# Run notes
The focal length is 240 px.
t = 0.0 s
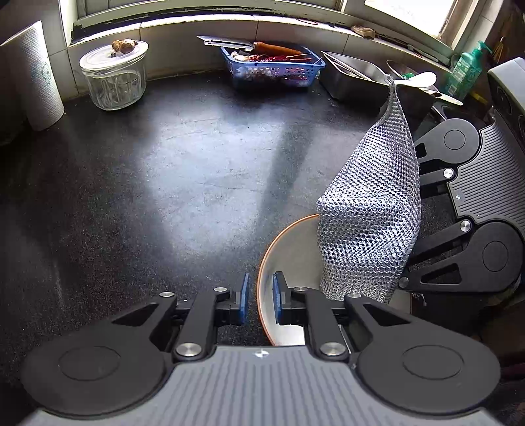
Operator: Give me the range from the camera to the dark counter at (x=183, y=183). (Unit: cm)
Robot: 24.2
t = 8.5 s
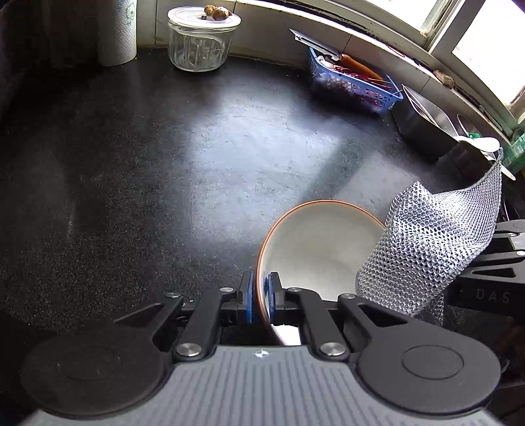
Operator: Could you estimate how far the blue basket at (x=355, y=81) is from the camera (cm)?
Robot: 29.8
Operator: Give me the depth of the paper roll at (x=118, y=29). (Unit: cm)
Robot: 22.8
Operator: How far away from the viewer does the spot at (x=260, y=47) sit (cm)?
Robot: 33.9
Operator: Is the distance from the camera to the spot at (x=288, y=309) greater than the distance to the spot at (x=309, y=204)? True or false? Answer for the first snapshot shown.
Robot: False
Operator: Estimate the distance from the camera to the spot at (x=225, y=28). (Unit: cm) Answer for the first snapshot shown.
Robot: 31.6
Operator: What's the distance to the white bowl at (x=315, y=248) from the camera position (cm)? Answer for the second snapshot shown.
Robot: 16.3
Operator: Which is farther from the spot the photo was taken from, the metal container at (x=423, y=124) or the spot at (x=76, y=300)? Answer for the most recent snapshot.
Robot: metal container at (x=423, y=124)
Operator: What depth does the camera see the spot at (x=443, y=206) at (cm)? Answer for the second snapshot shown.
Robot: 13.4
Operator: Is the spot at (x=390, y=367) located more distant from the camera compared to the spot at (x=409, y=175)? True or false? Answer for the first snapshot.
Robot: False
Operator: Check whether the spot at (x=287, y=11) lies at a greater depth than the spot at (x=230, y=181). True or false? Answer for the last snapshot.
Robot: True
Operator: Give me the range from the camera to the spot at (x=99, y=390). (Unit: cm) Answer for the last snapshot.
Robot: 3.6
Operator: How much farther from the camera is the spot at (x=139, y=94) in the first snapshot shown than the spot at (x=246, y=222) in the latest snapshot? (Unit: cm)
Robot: 8.4
